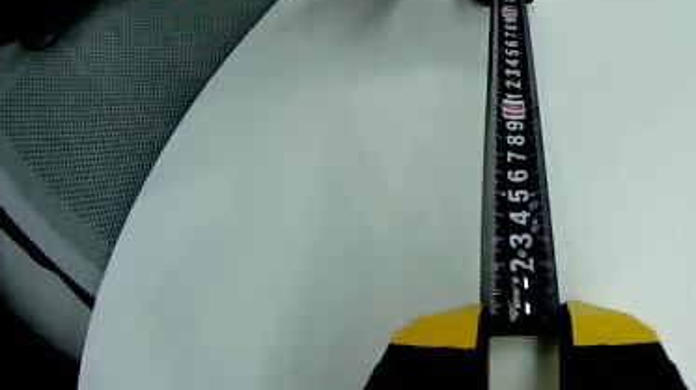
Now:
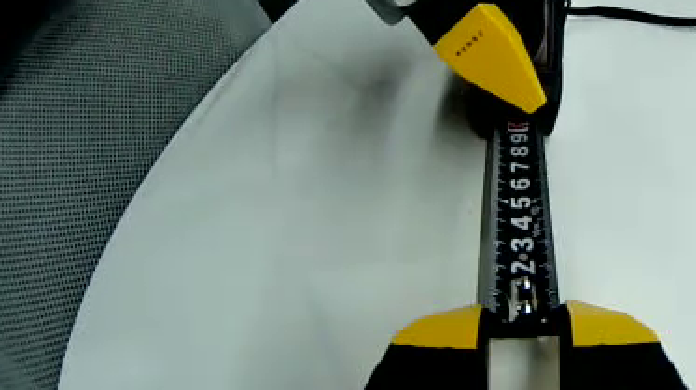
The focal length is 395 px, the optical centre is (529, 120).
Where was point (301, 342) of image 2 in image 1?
[361, 116]
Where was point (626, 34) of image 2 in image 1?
out of view
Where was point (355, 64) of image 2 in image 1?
out of view
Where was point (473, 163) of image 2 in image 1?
[478, 18]
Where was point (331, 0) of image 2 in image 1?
out of view
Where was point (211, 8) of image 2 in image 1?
out of view
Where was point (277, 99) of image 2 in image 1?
[330, 5]
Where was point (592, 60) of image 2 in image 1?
out of view
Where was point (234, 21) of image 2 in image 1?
out of view
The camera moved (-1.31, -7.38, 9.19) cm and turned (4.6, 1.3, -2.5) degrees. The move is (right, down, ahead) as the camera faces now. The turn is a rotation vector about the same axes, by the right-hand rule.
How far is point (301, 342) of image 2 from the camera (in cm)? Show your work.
In image 1: (361, 116)
Lens distortion: too large to triangulate
Depth ~ 11.3 cm
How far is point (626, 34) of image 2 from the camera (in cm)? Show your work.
In image 1: out of view, so can't triangulate
Depth ~ 29.7 cm
